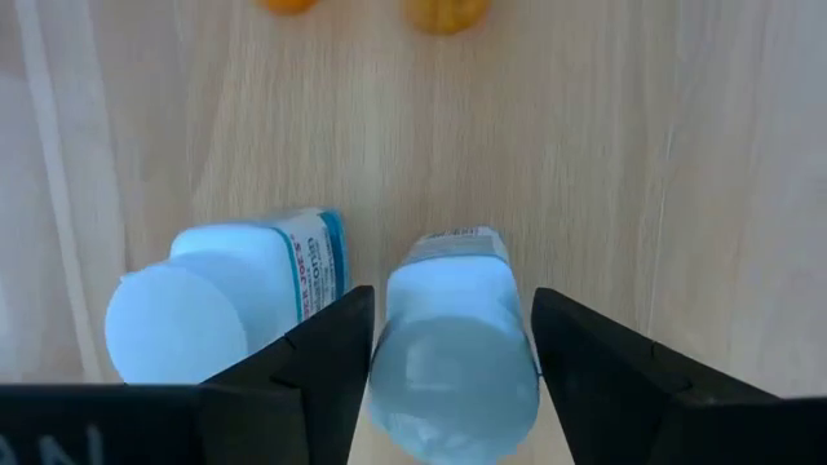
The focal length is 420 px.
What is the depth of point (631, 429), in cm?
6.3
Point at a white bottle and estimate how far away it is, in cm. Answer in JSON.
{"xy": [253, 273], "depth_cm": 11.1}
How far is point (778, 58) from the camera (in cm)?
18.2
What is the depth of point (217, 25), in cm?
16.7
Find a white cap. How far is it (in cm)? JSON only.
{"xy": [176, 335], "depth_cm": 9.8}
